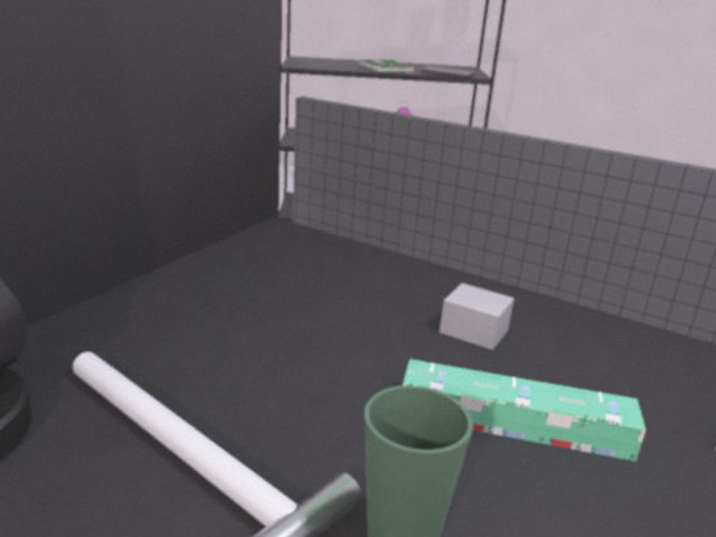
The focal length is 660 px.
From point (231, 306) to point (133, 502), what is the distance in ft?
1.04

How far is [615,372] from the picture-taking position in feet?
2.33

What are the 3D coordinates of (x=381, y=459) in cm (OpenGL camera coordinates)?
(1.5, -12.1, -41.9)

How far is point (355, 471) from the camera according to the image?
54.4 cm

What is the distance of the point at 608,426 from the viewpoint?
57.4cm

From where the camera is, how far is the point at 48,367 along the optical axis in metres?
0.65

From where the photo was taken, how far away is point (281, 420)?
1.961ft

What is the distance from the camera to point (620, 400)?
1.978ft

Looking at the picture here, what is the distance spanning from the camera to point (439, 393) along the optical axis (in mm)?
460

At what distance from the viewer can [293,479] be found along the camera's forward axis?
0.53 m

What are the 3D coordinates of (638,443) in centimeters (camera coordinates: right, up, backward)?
(23.9, -15.0, -57.4)

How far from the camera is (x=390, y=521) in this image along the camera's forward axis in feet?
1.44

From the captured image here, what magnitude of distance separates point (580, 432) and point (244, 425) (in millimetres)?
294

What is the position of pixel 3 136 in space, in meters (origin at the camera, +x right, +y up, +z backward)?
(-0.345, 0.128, -0.634)
